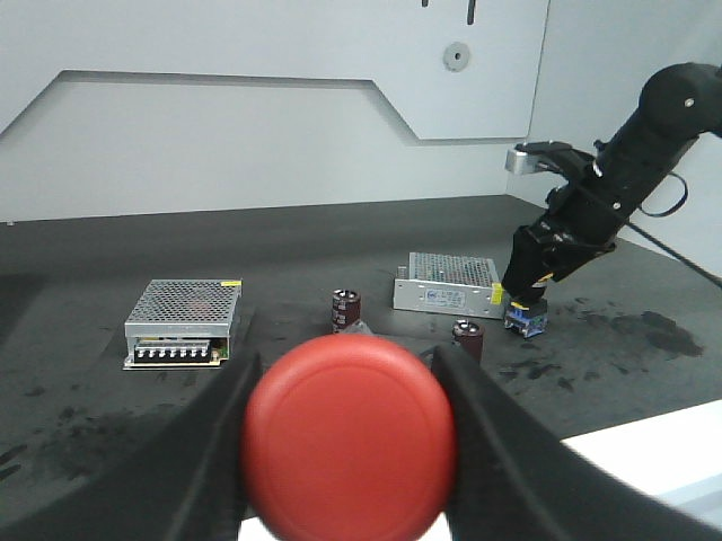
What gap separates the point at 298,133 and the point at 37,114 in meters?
0.42

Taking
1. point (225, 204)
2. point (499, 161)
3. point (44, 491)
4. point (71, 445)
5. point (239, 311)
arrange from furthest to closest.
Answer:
point (499, 161), point (225, 204), point (239, 311), point (71, 445), point (44, 491)

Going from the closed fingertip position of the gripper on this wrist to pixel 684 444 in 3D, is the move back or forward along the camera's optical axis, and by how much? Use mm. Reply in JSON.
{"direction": "forward", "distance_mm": 300}

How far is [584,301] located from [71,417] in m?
0.59

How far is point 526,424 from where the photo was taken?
87mm

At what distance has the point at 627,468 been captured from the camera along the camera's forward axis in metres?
0.39

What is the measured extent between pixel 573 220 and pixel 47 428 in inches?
19.08

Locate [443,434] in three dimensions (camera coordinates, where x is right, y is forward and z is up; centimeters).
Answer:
(1.6, 9.5, -3.2)

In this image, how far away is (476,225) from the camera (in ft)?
3.29

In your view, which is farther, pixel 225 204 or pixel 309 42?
pixel 225 204

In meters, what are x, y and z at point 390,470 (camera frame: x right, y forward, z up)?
(0.007, 0.094, -0.037)

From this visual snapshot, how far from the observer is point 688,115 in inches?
17.24

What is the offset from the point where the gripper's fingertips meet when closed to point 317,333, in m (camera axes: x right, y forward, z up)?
(-0.034, 0.482, -0.064)

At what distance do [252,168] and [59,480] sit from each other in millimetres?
700

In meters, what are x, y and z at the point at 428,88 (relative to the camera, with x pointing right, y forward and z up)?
(0.151, 1.066, 0.302)

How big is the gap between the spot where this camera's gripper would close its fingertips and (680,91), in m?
0.44

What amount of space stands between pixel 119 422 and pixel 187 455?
16.58 inches

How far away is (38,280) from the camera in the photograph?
69.9 cm

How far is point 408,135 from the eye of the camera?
1108 millimetres

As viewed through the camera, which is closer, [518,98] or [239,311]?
[239,311]

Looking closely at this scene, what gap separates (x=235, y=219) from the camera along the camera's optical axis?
0.97 metres

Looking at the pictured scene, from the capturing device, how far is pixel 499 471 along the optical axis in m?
0.08

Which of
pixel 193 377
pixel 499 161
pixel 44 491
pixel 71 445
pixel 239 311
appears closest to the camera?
pixel 44 491

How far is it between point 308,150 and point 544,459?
993 millimetres

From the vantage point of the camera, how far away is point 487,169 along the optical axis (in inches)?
47.67

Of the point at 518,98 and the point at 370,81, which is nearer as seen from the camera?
the point at 370,81

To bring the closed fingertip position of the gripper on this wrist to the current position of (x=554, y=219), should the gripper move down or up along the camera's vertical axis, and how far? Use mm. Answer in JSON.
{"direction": "up", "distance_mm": 56}
